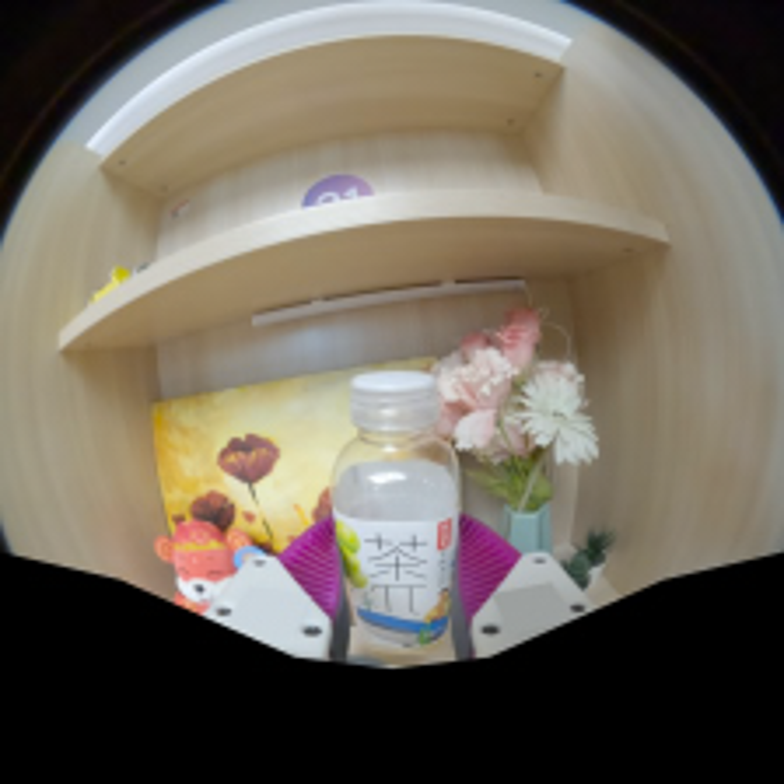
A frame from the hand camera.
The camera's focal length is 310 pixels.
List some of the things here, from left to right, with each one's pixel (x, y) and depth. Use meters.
- red tiger plush toy: [201, 554]; 0.307 m
- yellow flower painting: [257, 460]; 0.402 m
- purple round sign: [337, 187]; 0.413 m
- pink and white flowers: [502, 404]; 0.271 m
- light green vase: [526, 530]; 0.315 m
- small green potted plant: [586, 565]; 0.309 m

